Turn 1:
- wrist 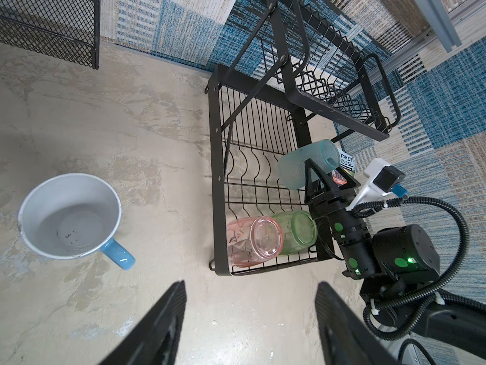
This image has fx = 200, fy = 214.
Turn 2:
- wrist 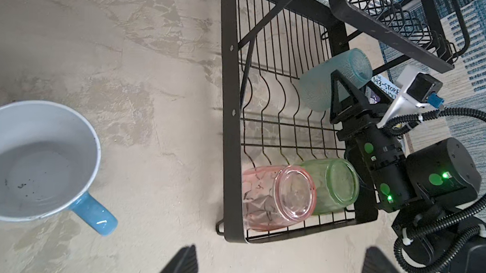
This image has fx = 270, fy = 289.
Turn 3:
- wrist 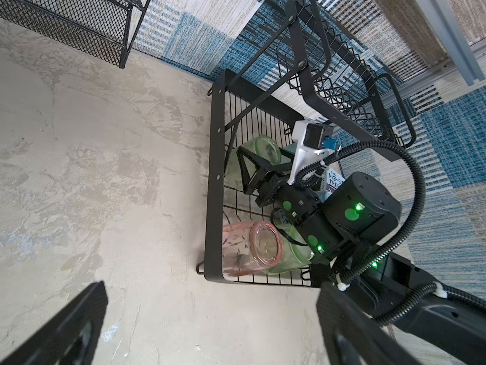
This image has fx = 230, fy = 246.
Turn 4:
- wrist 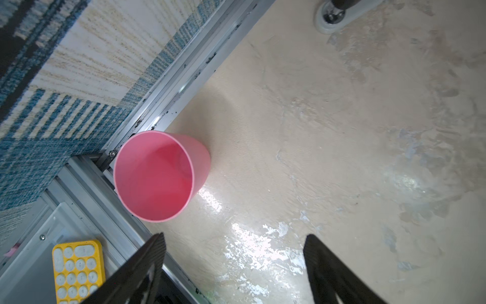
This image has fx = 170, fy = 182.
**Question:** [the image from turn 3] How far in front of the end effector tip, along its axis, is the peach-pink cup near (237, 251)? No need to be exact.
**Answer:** approx. 19 cm

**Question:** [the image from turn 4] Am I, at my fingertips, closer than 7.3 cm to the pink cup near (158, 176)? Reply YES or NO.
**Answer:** NO

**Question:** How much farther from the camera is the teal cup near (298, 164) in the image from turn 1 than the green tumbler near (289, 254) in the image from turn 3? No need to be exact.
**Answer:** 6 cm

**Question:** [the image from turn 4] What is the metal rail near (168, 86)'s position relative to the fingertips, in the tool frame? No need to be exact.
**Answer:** left: 12 cm, up: 4 cm, forward: 25 cm

